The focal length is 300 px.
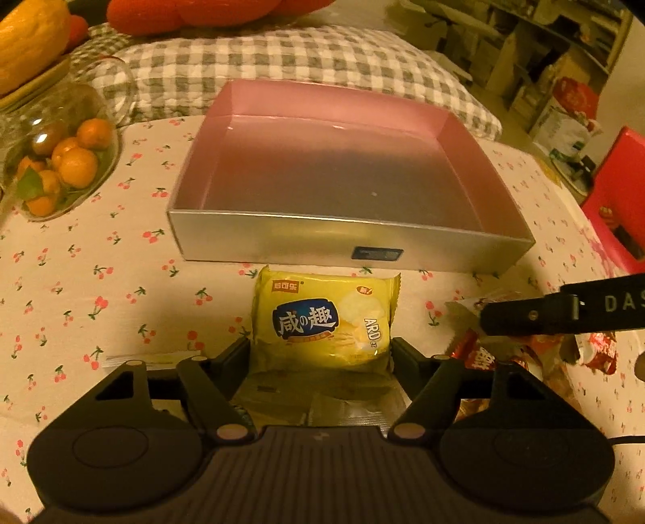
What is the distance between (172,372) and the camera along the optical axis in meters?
0.087

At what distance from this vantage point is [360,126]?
0.302m

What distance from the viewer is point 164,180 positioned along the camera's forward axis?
0.223 meters

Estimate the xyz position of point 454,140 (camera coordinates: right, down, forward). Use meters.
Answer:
(0.148, -0.146, 0.284)

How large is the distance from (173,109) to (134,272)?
209 millimetres

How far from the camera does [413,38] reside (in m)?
1.548

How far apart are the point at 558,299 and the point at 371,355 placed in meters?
0.094

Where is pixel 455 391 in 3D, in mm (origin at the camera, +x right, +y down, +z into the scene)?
(39, 34, 76)

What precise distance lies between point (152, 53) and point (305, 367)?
367mm

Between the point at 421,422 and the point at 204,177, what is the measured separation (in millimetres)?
216

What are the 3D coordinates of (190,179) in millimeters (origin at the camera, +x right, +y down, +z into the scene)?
(-85, -62, 179)

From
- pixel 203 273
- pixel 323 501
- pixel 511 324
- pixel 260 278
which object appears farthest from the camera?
pixel 203 273

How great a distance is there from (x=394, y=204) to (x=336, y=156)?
2.90 inches

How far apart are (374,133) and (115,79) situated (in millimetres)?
304

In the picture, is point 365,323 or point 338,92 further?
point 338,92

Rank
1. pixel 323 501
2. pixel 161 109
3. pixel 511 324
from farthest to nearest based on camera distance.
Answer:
pixel 161 109 → pixel 511 324 → pixel 323 501

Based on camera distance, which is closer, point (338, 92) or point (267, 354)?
point (267, 354)

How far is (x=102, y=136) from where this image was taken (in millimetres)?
200

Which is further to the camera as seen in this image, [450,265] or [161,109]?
[161,109]

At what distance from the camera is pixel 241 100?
0.269 m

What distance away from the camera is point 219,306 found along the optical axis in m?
0.174

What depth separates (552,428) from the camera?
0.157ft

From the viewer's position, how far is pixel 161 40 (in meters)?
0.252
